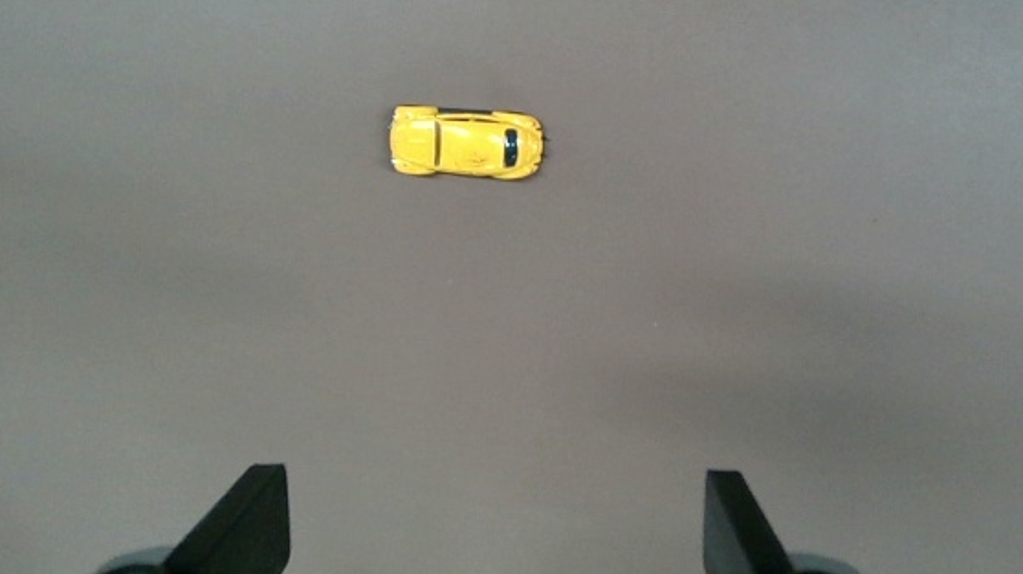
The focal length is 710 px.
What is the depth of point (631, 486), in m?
0.558
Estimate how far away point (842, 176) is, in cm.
50.5
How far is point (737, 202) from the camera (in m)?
0.512
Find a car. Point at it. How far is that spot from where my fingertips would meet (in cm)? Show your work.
Where the fingertips would meet: pixel (502, 484), depth ≈ 16.4 cm
Car: pixel (468, 142), depth ≈ 47.6 cm
Ahead = object depth - fingertip depth = 47.6 - 16.4 = 31.2 cm
Right of the fingertips ≈ -4.3 cm
Down from the fingertips ≈ -11.6 cm
Straight-line distance = sqrt(ahead^2 + right^2 + down^2) = sqrt(31.2^2 + (-4.3)^2 + (-11.6)^2) = 33.6 cm
